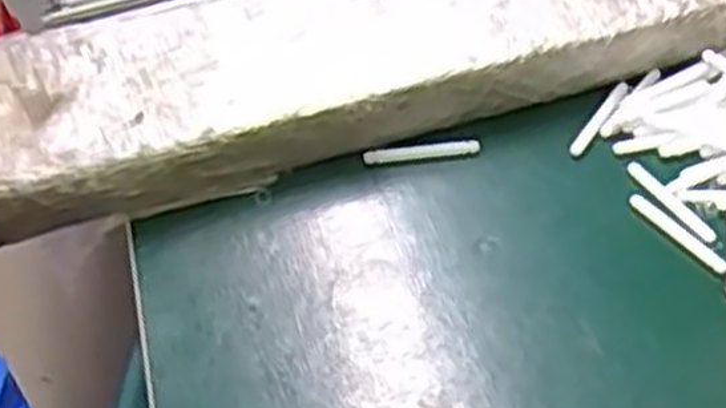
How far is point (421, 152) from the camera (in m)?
0.52
